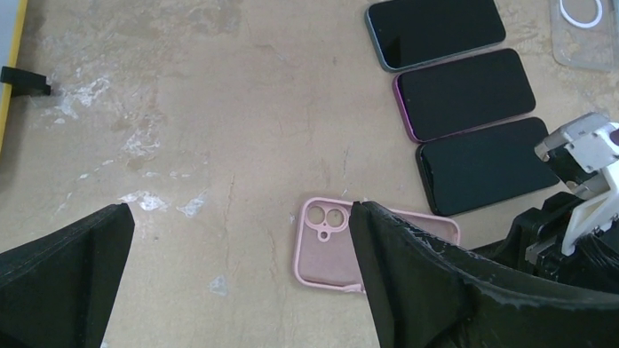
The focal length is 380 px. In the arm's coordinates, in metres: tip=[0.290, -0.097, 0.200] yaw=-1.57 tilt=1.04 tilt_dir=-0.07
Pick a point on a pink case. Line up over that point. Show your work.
Pink case: pixel (327, 268)
Going straight down, the gripper lands at: (226, 219)
Error right in the image ≈ 0.089 m
Error up in the image ≈ -0.043 m
Image right, in the arm's axes = (cos(yaw), sin(yaw)) = (cos(-1.57), sin(-1.57)) = (0.001, -1.000)
Image up, in the arm's axes = (-sin(yaw), cos(yaw)) = (1.000, 0.001)
Move = error right · image right + error up · image up = 0.089 · (0.001, -1.000) + (-0.043) · (1.000, 0.001) = (-0.043, -0.089) m
Goal = tip + move = (0.290, -0.097) + (-0.043, -0.089) = (0.247, -0.186) m
Distance to move = √((-0.043)² + (-0.089)²) = 0.099 m
Lined up already (within 0.02 m)? 0.099 ≥ 0.02, so no
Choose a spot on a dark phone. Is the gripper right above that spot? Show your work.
Dark phone: pixel (431, 26)
Going straight down, the gripper lands at: (226, 219)
Error right in the image ≈ 0.200 m
Error up in the image ≈ 0.190 m
Image right, in the arm's axes = (cos(yaw), sin(yaw)) = (cos(-1.57), sin(-1.57)) = (0.001, -1.000)
Image up, in the arm's axes = (-sin(yaw), cos(yaw)) = (1.000, 0.001)
Move = error right · image right + error up · image up = 0.200 · (0.001, -1.000) + 0.190 · (1.000, 0.001) = (0.190, -0.200) m
Goal = tip + move = (0.290, -0.097) + (0.190, -0.200) = (0.480, -0.297) m
Distance to move = √(0.190² + (-0.200)²) = 0.276 m
Lined up (within 0.02 m)? 0.276 ≥ 0.02, so no
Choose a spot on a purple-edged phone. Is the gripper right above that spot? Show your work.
Purple-edged phone: pixel (470, 92)
Going straight down, the gripper lands at: (226, 219)
Error right in the image ≈ 0.236 m
Error up in the image ≈ 0.122 m
Image right, in the arm's axes = (cos(yaw), sin(yaw)) = (cos(-1.57), sin(-1.57)) = (0.001, -1.000)
Image up, in the arm's axes = (-sin(yaw), cos(yaw)) = (1.000, 0.001)
Move = error right · image right + error up · image up = 0.236 · (0.001, -1.000) + 0.122 · (1.000, 0.001) = (0.122, -0.236) m
Goal = tip + move = (0.290, -0.097) + (0.122, -0.236) = (0.412, -0.333) m
Distance to move = √(0.122² + (-0.236)²) = 0.266 m
Lined up (within 0.02 m)? 0.266 ≥ 0.02, so no
